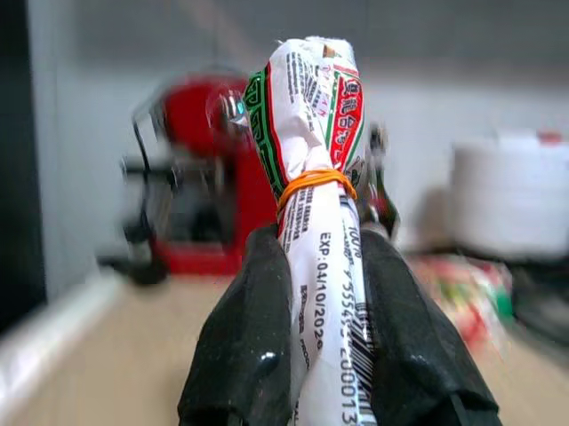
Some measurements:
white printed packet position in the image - (312, 132)
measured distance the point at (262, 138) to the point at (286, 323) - 3 inches
